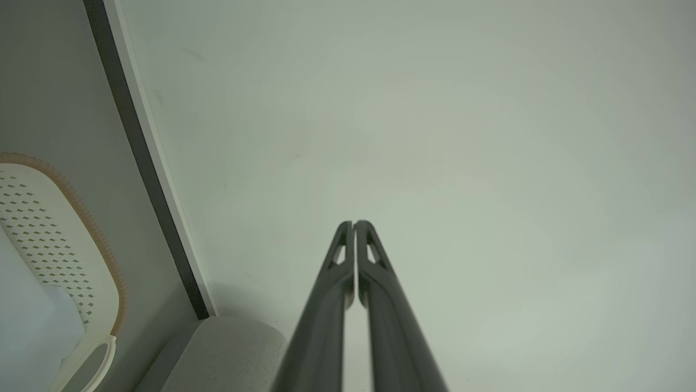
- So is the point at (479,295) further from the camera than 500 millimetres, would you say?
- Yes.
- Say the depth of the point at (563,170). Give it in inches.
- 23.2 inches.
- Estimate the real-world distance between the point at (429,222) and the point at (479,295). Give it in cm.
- 31.0 centimetres.
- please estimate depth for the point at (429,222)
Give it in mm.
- 666 millimetres.
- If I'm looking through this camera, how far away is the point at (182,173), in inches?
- 24.1 inches.
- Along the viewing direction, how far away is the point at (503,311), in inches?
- 31.6 inches.
